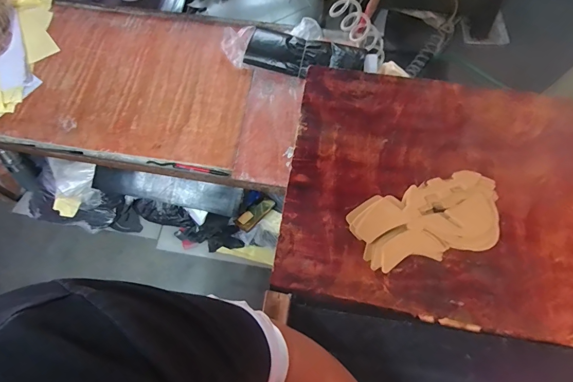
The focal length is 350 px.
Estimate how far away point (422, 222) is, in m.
0.494
